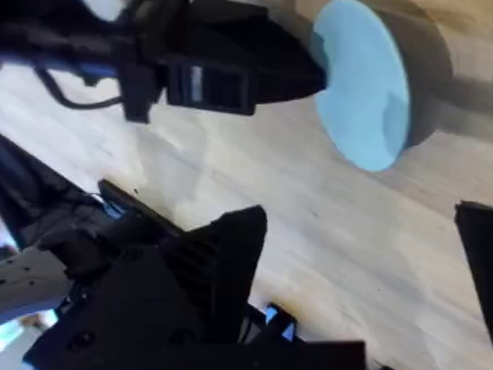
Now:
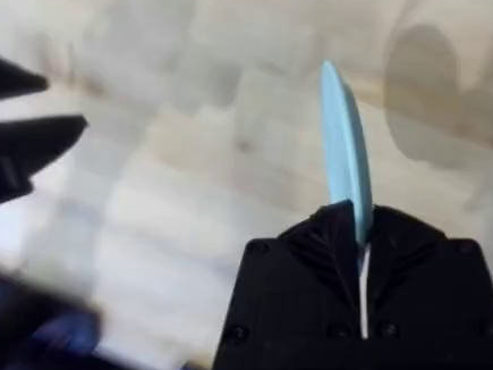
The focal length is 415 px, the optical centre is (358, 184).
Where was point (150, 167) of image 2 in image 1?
hidden
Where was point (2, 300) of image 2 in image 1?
[125, 217]
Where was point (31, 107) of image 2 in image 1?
hidden
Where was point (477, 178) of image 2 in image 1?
out of view
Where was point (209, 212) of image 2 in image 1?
[271, 161]
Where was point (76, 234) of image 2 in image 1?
[166, 168]
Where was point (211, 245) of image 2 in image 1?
[277, 197]
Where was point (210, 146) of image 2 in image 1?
hidden
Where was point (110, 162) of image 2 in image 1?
hidden
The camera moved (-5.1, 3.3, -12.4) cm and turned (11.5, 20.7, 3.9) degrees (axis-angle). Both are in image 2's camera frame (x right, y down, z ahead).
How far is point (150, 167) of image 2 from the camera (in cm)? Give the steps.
Match in image 1: hidden, so can't triangulate
Estimated depth ≈ 46.0 cm
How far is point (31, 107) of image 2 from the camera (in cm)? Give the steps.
Match in image 1: hidden, so can't triangulate
Estimated depth ≈ 46.1 cm
